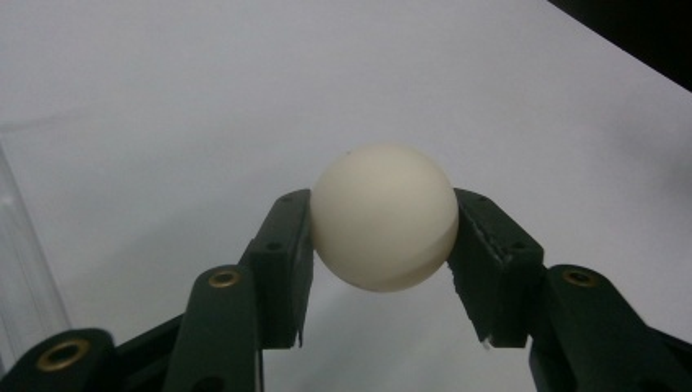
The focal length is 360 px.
What depth would a depth sensor at the camera report for the ball near (384,216)? Roughly is fine. Answer: 0.07 m
Quick one: depth of the point at (431,98)? Roughly is fine. Answer: 0.28 m
need distance the ball near (384,216) to the point at (689,182)
Roughly is fine. Answer: 0.37 m
What's the camera depth reading for the point at (629,92)? Roughly is fine. Answer: 0.37 m
What distance separates the point at (232,141) from the camera? Roughly is fine. Answer: 0.21 m
